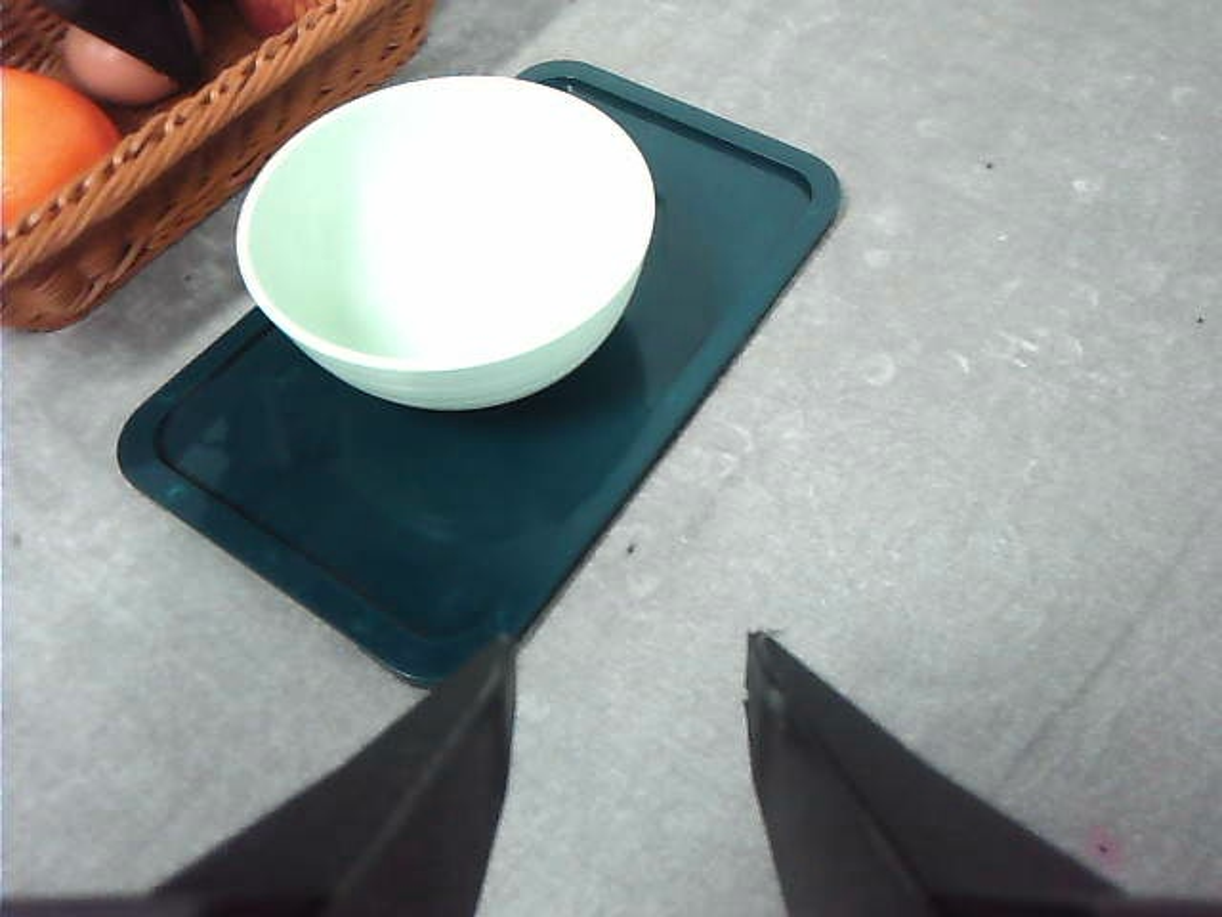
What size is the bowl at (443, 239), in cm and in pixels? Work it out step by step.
Physical size ≈ 12.8 cm
Edges: (237, 242), (648, 242)
Apparent size = 648 - 237 = 411 px
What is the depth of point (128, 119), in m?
0.390
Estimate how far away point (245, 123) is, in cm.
34.8
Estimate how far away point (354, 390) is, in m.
0.318
